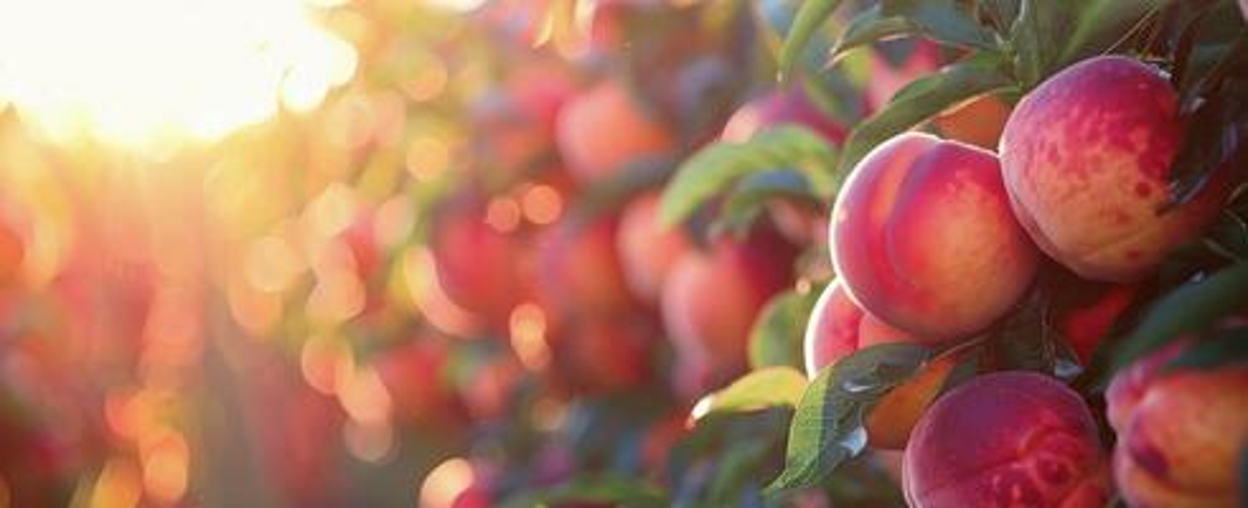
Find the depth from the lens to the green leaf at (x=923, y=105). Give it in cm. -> 103.0
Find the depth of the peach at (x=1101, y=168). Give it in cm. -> 92.9
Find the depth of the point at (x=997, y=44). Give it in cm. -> 101.2
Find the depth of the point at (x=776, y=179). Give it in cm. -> 129.2
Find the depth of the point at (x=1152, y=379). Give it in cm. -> 85.3
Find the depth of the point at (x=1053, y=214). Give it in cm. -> 94.0
